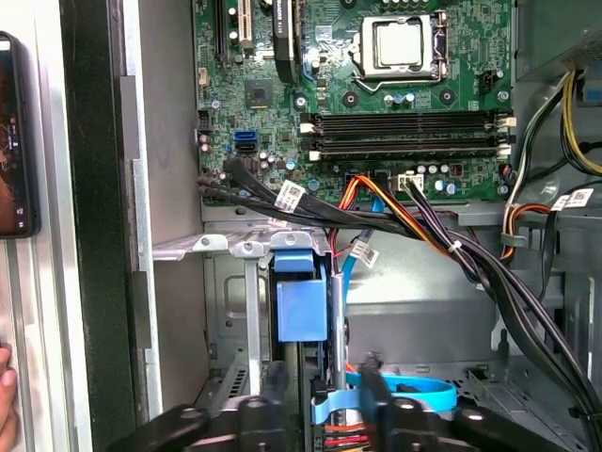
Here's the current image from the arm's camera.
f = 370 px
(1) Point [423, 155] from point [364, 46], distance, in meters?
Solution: It comes to 0.095 m.
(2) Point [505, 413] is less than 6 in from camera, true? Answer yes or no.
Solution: No.
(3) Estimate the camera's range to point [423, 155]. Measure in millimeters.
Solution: The depth is 284 mm.
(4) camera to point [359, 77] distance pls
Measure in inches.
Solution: The depth is 11.3 in.
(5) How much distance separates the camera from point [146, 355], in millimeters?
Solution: 151 mm, roughly.
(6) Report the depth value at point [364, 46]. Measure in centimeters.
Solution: It's roughly 28.3 cm from the lens.
